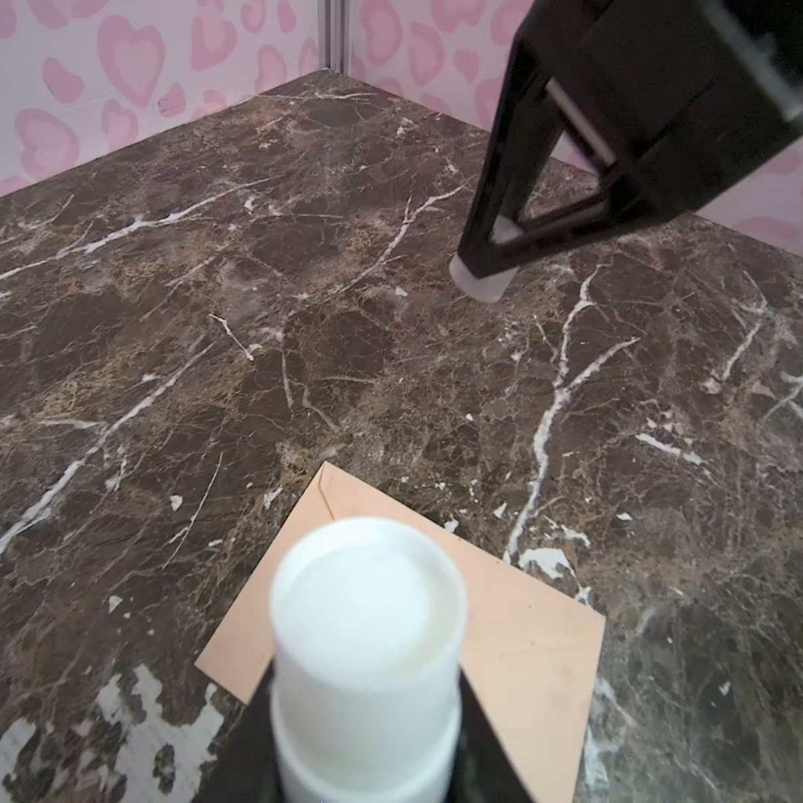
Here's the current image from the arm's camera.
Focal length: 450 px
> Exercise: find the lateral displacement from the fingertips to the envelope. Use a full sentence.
Compared with the fingertips, the envelope sits off to the side by 8.2 cm to the right.
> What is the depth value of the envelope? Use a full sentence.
Judging by eye, the envelope is 21.0 cm from the camera.
